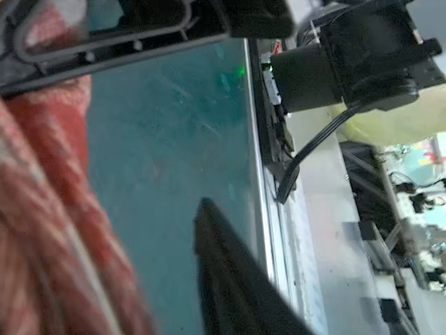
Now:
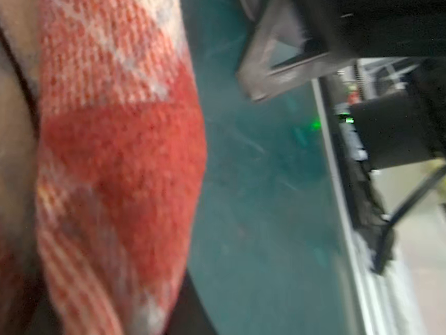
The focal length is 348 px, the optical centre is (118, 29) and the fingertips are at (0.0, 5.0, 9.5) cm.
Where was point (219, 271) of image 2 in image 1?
[130, 205]
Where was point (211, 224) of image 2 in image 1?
[128, 164]
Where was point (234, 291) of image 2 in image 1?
[146, 223]
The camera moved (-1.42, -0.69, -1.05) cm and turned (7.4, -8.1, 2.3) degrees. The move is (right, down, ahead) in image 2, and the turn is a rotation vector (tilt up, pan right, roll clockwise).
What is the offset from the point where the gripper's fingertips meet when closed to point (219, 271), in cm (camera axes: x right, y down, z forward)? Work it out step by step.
Match in image 1: (130, 205)
Lens distortion: small
Corrected for the turn = (130, 205) rotated by (-7.4, 8.1, -2.3) degrees = (192, 268)
Shift in x = 192 - 219 = -27 px
Pixels from centre = 192 - 118 = 74 px
Depth = (focal length * move right - pixels from centre * move ahead) / shift = (348 * (-1.42) - 74 * (-1.05)) / (-27) = (-494.16 - (-77.7)) / (-27) = -416.46 / (-27) = 15.4 cm
Right of the camera ≈ 4.5 cm
Down from the camera ≈ 10.0 cm
Offset = (right, down, depth) - fingertips = (4.5, 10.0, 15.4) - (0.0, 5.0, 9.5) = (4.5, 5.0, 5.9) cm
Would the fingertips close on that exact spot? no
